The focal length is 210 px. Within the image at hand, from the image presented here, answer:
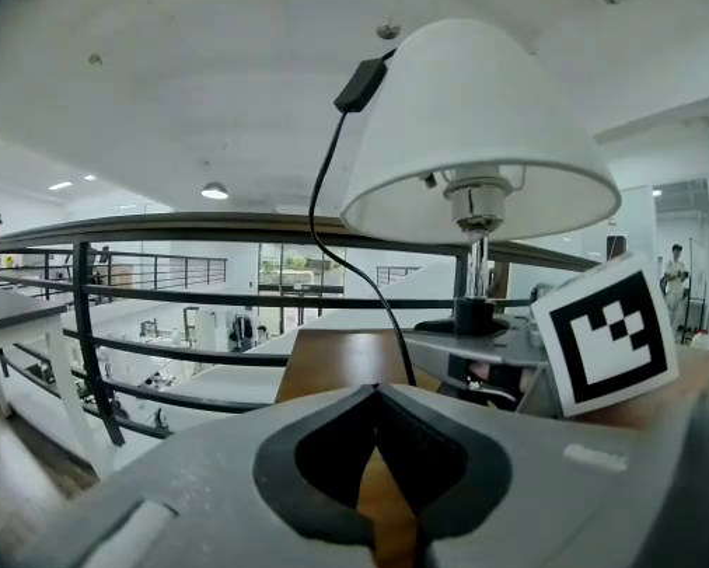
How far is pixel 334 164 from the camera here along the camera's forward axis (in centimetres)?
467.4

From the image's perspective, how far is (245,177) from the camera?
16.652ft

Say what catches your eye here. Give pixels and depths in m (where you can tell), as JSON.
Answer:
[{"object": "dark railing", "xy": [145, 229]}, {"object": "shade", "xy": [474, 121], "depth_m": 0.069}]

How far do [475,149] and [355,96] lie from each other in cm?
14.3

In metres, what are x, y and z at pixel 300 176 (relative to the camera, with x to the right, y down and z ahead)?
(-1.474, -2.849, 5.244)

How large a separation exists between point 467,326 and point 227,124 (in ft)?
16.091

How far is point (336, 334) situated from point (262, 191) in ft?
22.202

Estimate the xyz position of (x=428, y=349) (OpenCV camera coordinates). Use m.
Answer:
(0.059, 0.055, 0.162)

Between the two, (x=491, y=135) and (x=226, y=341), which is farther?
(x=226, y=341)

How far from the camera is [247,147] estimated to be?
394.0cm

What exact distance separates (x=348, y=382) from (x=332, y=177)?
5738 millimetres

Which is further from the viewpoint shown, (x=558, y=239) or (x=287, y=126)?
(x=287, y=126)

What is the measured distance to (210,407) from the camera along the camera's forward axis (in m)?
0.575

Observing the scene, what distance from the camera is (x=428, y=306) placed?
0.677 meters

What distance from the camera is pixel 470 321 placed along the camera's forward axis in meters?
0.158

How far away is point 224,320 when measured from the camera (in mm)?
7072

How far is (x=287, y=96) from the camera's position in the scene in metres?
2.706

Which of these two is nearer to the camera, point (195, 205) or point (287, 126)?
point (287, 126)
